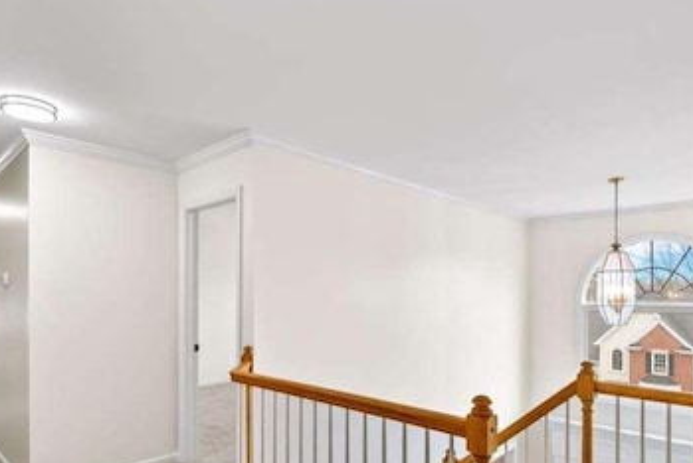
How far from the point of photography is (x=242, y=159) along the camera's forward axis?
10.6 feet

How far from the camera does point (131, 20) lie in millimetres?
1942

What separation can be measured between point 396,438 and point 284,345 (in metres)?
1.24

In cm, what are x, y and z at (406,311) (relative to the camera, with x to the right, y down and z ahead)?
(54, 73, 428)

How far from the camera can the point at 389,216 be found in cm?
415

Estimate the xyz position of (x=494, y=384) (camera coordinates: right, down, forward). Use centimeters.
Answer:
(171, 180, 550)

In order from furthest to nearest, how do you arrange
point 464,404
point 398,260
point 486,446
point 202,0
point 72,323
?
point 464,404 > point 398,260 > point 72,323 > point 202,0 > point 486,446

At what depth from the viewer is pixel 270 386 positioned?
237cm

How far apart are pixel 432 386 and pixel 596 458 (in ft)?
7.48

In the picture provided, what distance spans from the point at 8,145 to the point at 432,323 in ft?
11.8

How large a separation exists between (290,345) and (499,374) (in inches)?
134

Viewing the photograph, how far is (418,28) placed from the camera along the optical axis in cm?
197

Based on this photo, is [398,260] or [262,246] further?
[398,260]

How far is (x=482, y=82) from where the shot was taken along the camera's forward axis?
2424 mm

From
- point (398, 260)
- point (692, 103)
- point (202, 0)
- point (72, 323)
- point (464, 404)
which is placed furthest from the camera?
point (464, 404)

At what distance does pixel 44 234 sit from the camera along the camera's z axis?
3.19 metres

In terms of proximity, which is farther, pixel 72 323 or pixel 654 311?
pixel 654 311

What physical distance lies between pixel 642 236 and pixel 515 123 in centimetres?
347

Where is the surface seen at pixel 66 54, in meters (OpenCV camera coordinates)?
(-1.16, -0.72, 2.20)

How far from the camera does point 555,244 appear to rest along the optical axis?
611cm

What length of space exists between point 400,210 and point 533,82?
1993 mm

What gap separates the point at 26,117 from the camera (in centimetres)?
286

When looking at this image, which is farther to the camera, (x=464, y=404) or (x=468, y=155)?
(x=464, y=404)
